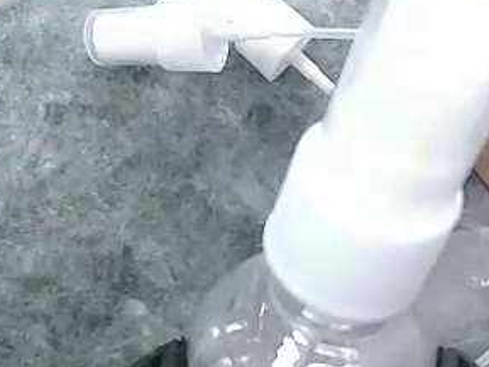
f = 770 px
For the cap @ (163,32), the width is 1.9 centimetres.
Based on the photo, the length of the cap @ (163,32) is estimated at 4.2 centimetres.
The bottle @ (310,350) lies at roughly 12.0 centimetres from the camera.
